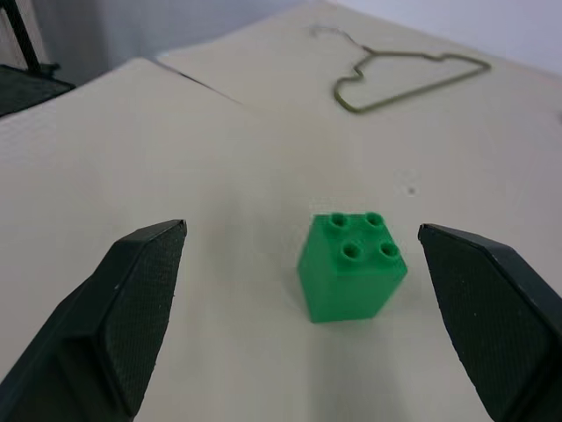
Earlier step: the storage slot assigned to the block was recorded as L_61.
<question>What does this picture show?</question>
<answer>A robot gripper's two black fingers are positioned on either side of a green block with holes on a pale table.</answer>
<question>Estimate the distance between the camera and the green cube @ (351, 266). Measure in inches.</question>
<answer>5.3 inches.</answer>
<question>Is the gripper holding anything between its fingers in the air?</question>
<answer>No, it isn't.</answer>
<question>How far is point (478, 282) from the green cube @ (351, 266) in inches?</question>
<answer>2.4 inches.</answer>
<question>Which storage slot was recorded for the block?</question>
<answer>L_61</answer>
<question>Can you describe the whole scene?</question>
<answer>A green block with round holes in its top sits on a pale tabletop, between two black gripper fingers. Farther back on the table lies a bent, greenish wire-like object resembling a clothes hanger. Something dark is partly visible at the upper left, beyond the table.</answer>
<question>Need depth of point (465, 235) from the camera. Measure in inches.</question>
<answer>3.5 inches.</answer>
